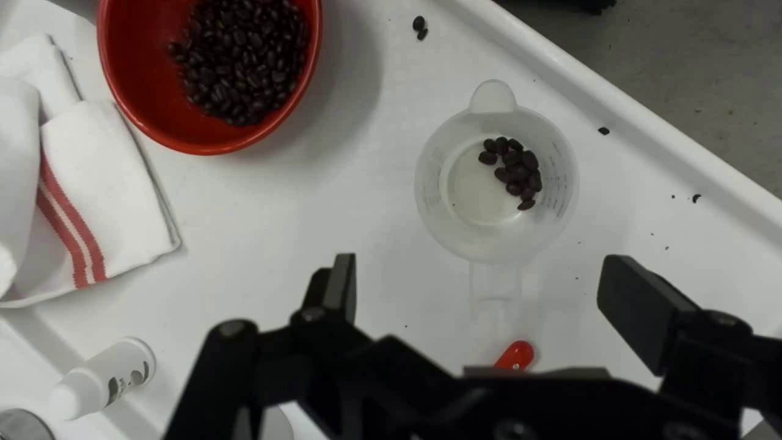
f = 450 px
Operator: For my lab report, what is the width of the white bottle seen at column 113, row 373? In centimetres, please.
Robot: The white bottle seen at column 113, row 373: about 3.8 centimetres.
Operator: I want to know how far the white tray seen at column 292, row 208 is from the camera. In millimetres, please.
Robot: Its depth is about 346 millimetres.
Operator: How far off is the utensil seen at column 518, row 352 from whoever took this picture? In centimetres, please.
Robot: About 31.1 centimetres.
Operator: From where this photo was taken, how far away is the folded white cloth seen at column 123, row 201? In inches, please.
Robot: Around 14.3 inches.
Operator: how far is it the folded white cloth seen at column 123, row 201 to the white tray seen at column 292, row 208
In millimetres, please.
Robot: Just about 143 millimetres.
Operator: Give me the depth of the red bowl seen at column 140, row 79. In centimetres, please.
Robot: Somewhere near 32.8 centimetres.
